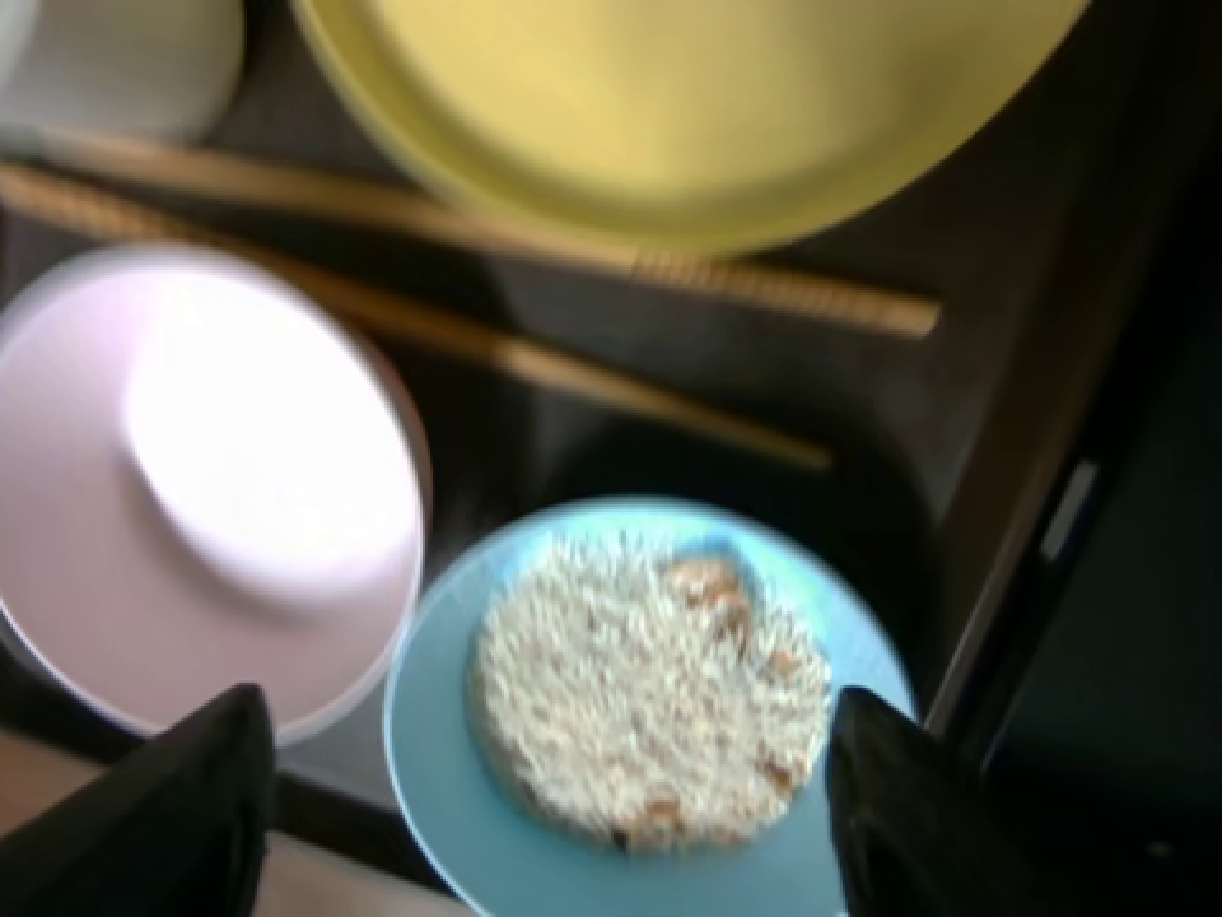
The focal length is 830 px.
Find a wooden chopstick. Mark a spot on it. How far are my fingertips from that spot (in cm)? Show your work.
Where the fingertips would meet: at (538, 758), depth ≈ 9.5 cm
Wooden chopstick: at (204, 174), depth ≈ 22.3 cm
Ahead = object depth − fingertip depth = 22.3 − 9.5 = 12.8 cm
Right of the fingertips ≈ -9.1 cm
Down from the fingertips ≈ -11.1 cm
Straight-line distance = √(ahead² + right² + down²) = √(12.8² + (-9.1)² + (-11.1)²) = 19.2 cm
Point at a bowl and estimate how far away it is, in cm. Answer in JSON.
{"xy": [523, 869], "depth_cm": 22.0}
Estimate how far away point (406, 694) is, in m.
0.205
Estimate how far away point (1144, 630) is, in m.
0.205
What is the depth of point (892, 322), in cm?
20.0
